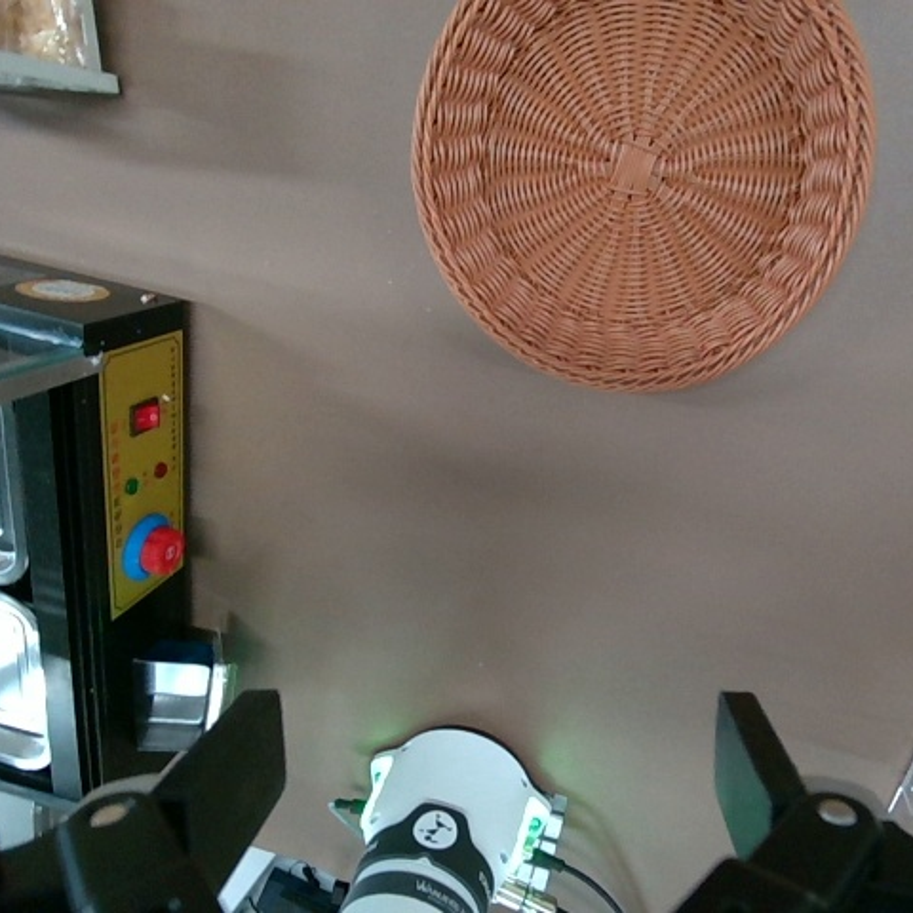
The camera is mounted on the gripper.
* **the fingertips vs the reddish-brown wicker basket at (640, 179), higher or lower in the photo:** Lower.
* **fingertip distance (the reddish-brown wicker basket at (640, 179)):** 43.4 cm.
